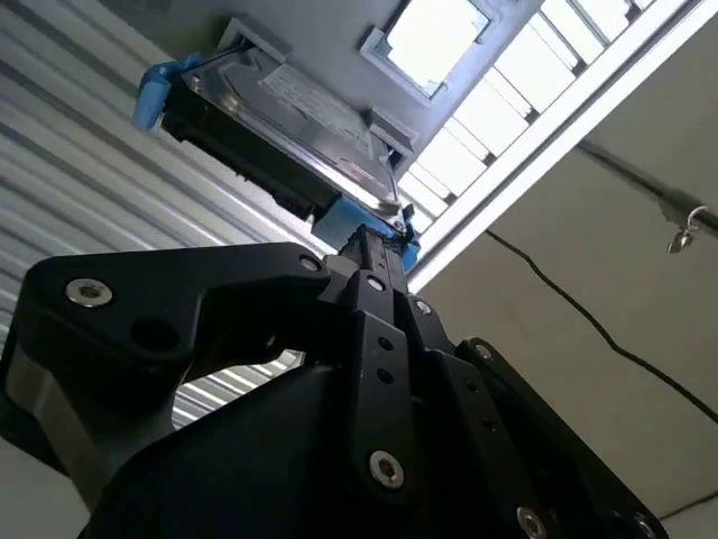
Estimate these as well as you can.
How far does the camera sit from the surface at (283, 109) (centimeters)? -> 18.7 cm.
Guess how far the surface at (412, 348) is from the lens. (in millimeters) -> 109 mm.
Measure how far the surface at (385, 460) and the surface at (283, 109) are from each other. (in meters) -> 0.158 m.
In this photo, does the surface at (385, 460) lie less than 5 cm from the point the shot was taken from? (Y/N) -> N.
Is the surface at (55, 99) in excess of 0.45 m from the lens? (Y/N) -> N.
